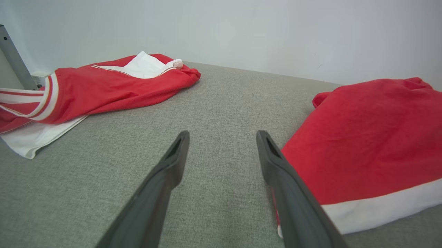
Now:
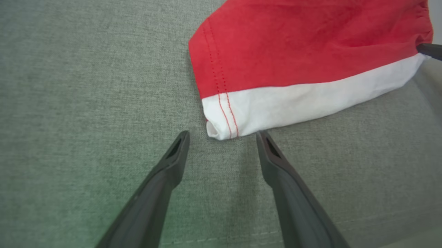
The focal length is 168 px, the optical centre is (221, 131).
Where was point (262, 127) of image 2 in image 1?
hidden
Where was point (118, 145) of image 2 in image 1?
[226, 240]
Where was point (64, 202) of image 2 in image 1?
out of view
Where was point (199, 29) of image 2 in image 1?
hidden
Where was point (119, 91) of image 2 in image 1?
[225, 200]
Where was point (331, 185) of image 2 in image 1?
out of view
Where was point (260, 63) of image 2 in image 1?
[316, 186]
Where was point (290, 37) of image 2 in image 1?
[337, 161]
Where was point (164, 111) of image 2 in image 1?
[251, 217]
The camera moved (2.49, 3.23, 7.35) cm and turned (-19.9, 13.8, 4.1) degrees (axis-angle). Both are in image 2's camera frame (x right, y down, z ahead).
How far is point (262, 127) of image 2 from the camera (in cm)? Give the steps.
Match in image 1: hidden, so can't triangulate
Estimated depth ≈ 10.9 cm
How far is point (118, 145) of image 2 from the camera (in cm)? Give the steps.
Match in image 1: (226, 240)
Lens distortion: small
Without the rotation = (226, 240) rotated by (19.9, -13.8, -4.1) degrees = (192, 172)
Shift in x = 192 - 118 = 74 px
Pixels from centre = 192 - 221 = -29 px
Depth = (focal length * move right - pixels from centre * move ahead) / shift = (168 * 2.49 - (-29) * 7.35) / 74 = (418.32 - (-213.15)) / 74 = 631.47 / 74 = 8.5 cm
